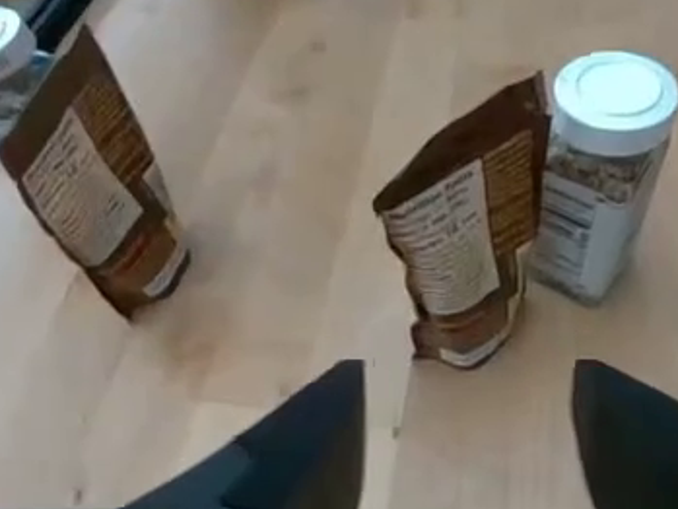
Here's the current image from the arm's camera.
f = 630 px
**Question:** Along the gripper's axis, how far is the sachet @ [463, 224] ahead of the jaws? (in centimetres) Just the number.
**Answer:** 12.2

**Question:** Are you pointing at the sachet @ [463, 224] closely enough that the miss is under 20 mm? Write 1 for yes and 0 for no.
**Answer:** 1

